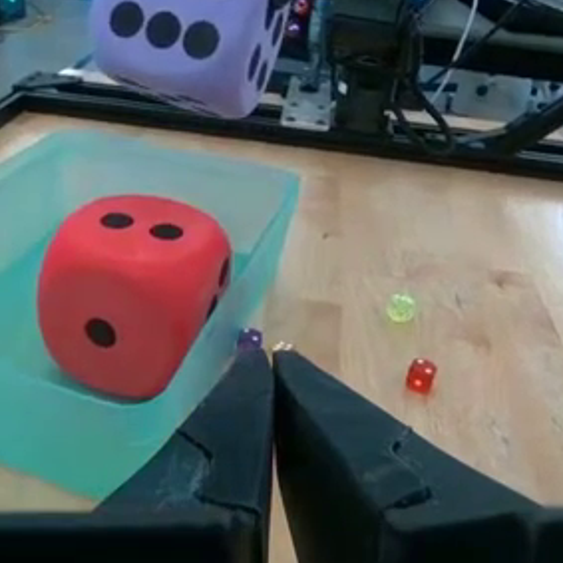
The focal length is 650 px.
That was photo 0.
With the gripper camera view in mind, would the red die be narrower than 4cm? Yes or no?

no

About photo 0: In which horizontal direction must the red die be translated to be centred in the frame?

right

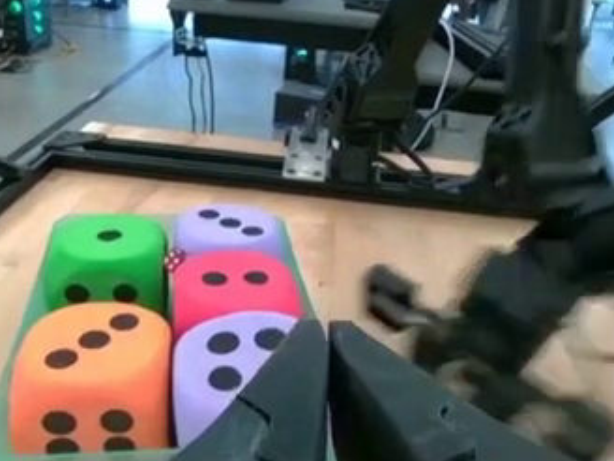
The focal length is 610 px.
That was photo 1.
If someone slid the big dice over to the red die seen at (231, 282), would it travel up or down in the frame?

up

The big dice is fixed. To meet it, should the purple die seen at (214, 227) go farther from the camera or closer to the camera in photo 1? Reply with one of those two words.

closer

